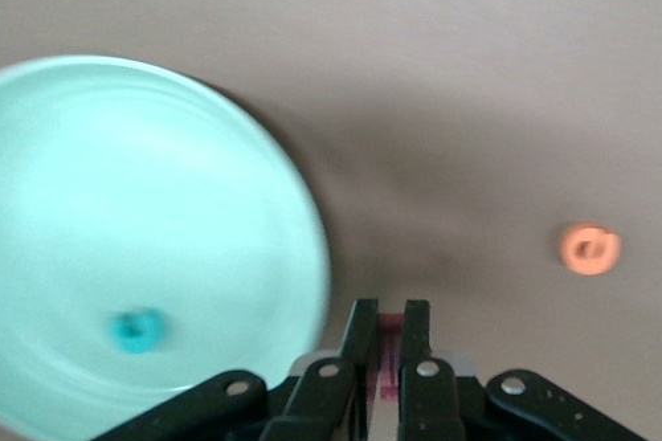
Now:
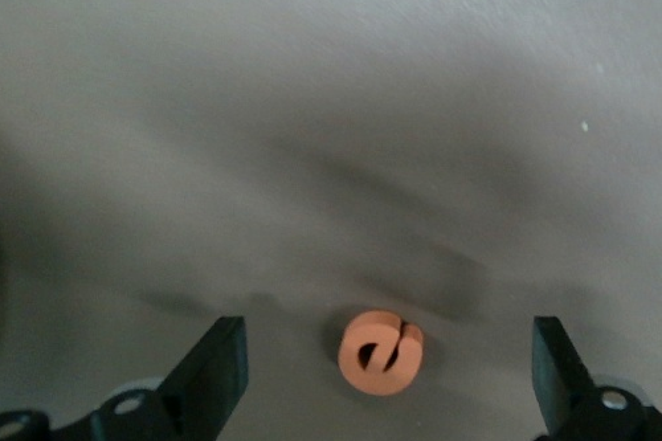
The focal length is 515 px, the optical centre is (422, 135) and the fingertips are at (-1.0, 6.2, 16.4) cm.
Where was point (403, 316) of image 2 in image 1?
[597, 224]
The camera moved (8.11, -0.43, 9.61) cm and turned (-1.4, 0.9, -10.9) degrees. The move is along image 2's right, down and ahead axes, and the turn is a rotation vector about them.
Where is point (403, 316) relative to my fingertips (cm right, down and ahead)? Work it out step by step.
Same point in image 1: (597, 224)
Lens distortion: small
Corrected for the turn = (597, 224) rotated by (1.4, -0.9, 10.9) degrees = (569, 241)
Parallax in x = 569 - 403 = 166 px
Pixels from centre = 569 - 422 = 147 px
Depth = (focal length * move right - pixels from centre * move ahead) / parallax = (515 * 8.11 - 147 * 9.61) / 166 = (4176.65 - 1412.67) / 166 = 2763.98 / 166 = 16.7 cm
Right of the camera = (x - centre x) * depth / focal length = (403 - 422) * 16.7 / 515 = -0.6 cm
Down from the camera = (y - centre y) * depth / focal length = (316 - 135) * 16.7 / 515 = 5.9 cm
From the fingertips = (right, down, depth) - fingertips = (-0.6, 5.9, 16.7) - (-1.0, 6.2, 16.4) = (0.4, -0.3, 0.3) cm
Would the fingertips close on that exact spot? yes
